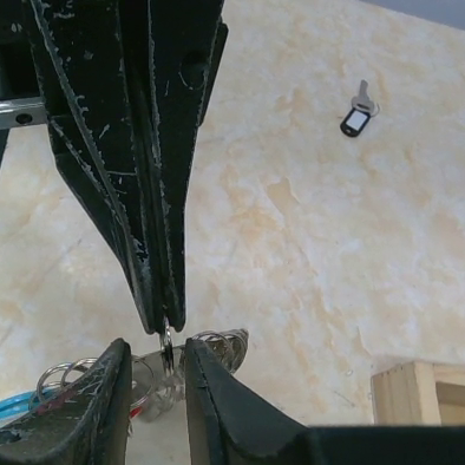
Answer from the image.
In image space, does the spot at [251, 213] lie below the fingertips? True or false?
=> False.
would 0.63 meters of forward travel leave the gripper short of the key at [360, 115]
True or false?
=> False
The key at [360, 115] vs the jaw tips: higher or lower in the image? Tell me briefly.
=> In the image, the key at [360, 115] appears higher than the jaw tips.
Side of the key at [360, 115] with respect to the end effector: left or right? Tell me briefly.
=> To reach the key at [360, 115], the hand has to go right.
